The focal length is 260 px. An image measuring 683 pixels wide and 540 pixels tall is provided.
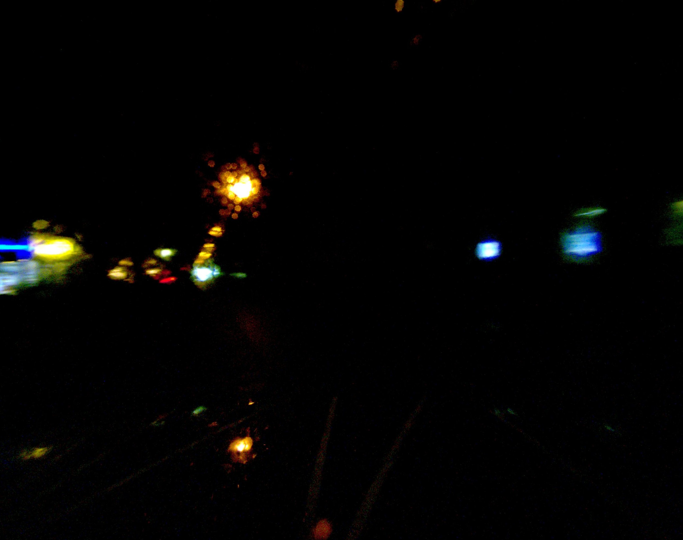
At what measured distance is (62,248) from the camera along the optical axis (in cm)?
966

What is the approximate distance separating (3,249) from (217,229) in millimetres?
39787

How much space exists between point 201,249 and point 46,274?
6872 cm

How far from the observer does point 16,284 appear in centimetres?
901

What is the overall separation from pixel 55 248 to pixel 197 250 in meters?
62.6

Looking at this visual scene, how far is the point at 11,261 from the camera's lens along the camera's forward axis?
8993mm

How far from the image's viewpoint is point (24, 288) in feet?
30.6

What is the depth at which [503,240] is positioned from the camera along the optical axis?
36.9 ft

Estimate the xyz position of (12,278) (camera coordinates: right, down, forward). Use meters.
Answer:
(-11.63, 0.29, 9.16)

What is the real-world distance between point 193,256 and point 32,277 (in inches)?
2348

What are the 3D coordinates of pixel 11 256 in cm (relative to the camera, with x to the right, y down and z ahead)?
(-1159, -48, 907)

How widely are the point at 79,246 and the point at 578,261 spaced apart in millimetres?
17555

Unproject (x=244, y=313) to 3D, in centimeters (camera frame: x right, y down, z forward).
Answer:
(-350, 157, 953)

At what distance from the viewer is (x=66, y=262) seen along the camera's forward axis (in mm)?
9715

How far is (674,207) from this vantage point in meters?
7.59

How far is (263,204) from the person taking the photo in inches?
1918

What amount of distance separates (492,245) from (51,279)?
1805 centimetres

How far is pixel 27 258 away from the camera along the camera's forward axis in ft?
30.2
